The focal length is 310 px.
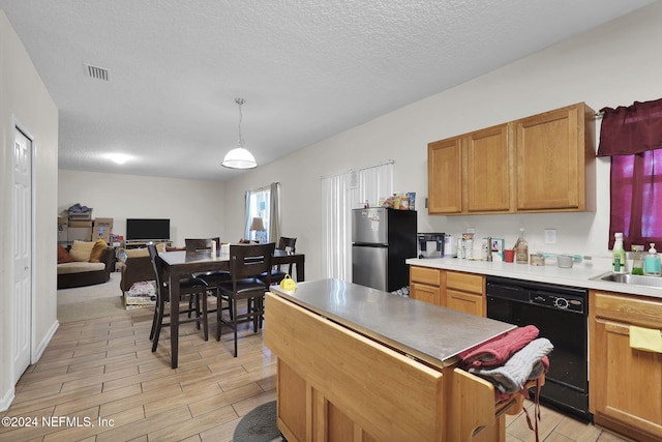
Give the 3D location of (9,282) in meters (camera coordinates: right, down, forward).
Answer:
(-2.25, 0.43, 2.16)

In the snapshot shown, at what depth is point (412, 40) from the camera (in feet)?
7.97

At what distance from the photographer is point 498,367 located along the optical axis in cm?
86

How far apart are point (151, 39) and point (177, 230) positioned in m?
7.76

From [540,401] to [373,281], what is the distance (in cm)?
163

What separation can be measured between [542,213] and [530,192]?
0.99 ft

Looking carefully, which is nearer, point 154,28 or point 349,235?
point 154,28

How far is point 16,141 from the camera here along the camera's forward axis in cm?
235

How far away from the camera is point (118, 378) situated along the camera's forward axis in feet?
8.16

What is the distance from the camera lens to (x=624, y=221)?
212 cm

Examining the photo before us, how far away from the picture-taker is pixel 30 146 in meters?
2.70

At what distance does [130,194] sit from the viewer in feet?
28.0

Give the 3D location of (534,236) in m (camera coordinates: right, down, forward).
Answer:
(1.72, 0.13, 2.60)

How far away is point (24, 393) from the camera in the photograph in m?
2.25

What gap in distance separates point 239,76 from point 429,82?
1.89 m

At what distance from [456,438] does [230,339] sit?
2934mm

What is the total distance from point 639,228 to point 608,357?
92 centimetres

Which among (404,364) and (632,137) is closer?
(404,364)

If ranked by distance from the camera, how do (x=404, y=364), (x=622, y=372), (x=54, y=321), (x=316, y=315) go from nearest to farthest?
(x=404, y=364), (x=316, y=315), (x=622, y=372), (x=54, y=321)

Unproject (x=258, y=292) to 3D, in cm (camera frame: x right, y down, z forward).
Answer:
(-73, 72, 310)

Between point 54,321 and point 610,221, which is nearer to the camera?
point 610,221

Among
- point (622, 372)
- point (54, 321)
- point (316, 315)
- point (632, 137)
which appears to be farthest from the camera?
point (54, 321)

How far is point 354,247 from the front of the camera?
3.52 meters
